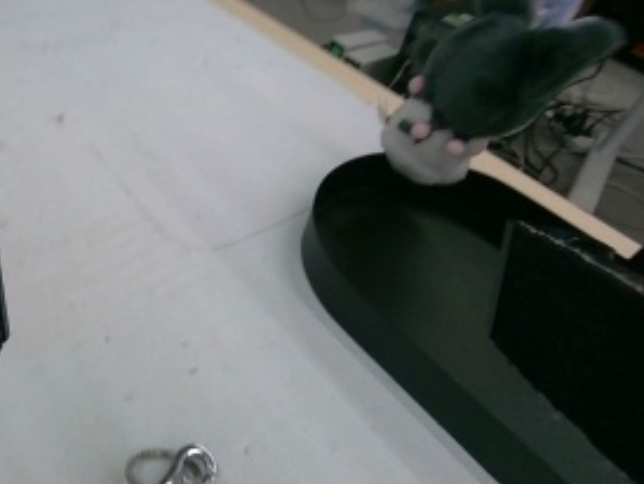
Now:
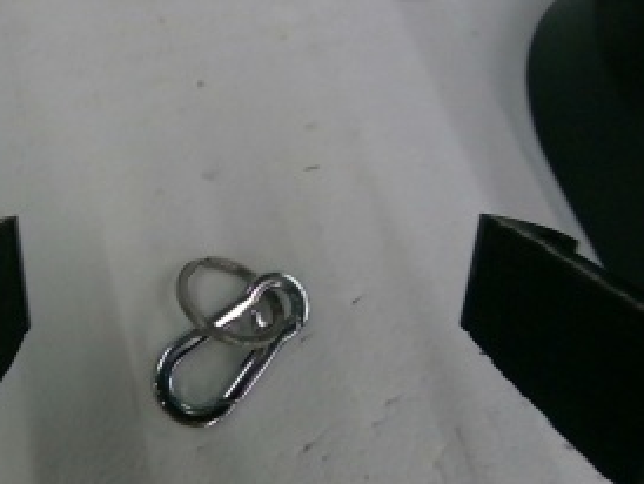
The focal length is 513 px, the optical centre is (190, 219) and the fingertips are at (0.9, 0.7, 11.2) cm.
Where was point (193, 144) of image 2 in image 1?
[113, 379]
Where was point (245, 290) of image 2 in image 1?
[172, 464]
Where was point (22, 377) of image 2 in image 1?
out of view
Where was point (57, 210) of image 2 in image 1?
[33, 454]
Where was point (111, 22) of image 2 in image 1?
[39, 316]
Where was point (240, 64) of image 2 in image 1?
[129, 318]
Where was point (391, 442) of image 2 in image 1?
out of view
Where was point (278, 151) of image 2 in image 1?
[168, 366]
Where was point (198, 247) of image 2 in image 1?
[134, 447]
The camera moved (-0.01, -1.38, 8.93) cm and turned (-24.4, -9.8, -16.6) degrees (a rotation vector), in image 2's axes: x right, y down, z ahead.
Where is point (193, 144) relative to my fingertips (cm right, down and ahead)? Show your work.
Match in image 1: (113, 379)
Lens distortion: small
With the camera's turn undone = (113, 379) rotated by (24.4, 9.8, 16.6) degrees = (193, 142)
Shift in y = 142 - 144 = -2 px, too small to triangulate
Estimated depth: about 15.7 cm
Right of the camera = (x - centre x) * depth / focal length = (193 - 190) * 15.7 / 513 = 0.1 cm
Down from the camera = (y - centre y) * depth / focal length = (144 - 219) * 15.7 / 513 = -2.3 cm
Offset = (right, down, depth) - fingertips = (0.1, -2.3, 15.7) - (0.9, 0.7, 11.2) = (-0.8, -3.0, 4.5) cm
Between the fingers? no
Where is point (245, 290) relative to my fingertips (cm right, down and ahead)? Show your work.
Match in image 1: (172, 464)
Lens distortion: small
With the camera's turn undone = (172, 464) rotated by (24.4, 9.8, 16.6) degrees = (225, 230)
Shift in y = 230 - 290 = -60 px
Pixels from centre = 230 - 219 = 11 px
Depth = (focal length * move down - pixels from centre * move ahead) / shift = (513 * (-1.38) - 11 * 8.93) / (-60) = (-707.94 - 98.23) / (-60) = -806.17 / (-60) = 13.4 cm
Right of the camera = (x - centre x) * depth / focal length = (245 - 190) * 13.4 / 513 = 1.4 cm
Down from the camera = (y - centre y) * depth / focal length = (290 - 219) * 13.4 / 513 = 1.9 cm
Offset = (right, down, depth) - fingertips = (1.4, 1.9, 13.4) - (0.9, 0.7, 11.2) = (0.5, 1.2, 2.2) cm
Between the fingers? no
